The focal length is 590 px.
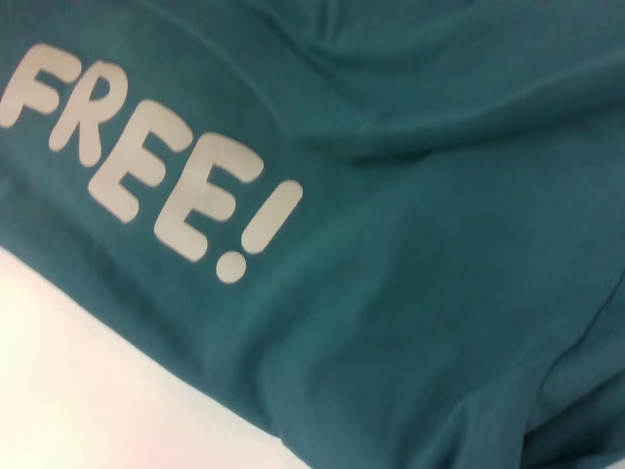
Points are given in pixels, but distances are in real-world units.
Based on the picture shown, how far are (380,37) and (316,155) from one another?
5.5cm

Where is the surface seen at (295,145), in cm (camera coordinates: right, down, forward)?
(-1.0, -3.8, 24.8)

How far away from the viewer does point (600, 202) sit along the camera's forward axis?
0.690ft

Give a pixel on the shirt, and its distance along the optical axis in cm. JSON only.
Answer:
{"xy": [420, 254], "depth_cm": 22.3}

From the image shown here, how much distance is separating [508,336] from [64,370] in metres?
0.19

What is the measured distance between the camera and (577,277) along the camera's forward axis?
0.682 feet

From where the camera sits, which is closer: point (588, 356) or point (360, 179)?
point (588, 356)

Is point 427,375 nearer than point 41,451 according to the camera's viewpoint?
Yes

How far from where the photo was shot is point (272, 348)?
0.23 meters

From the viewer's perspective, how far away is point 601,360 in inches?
7.81

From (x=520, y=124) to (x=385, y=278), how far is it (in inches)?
3.01

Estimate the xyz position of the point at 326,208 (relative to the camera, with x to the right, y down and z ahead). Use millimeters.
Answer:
(3, -11, 240)

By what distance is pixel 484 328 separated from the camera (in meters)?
0.21

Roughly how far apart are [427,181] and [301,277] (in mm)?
62

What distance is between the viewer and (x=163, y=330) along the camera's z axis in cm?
24.3

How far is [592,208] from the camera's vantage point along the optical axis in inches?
8.30

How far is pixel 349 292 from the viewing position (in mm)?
225
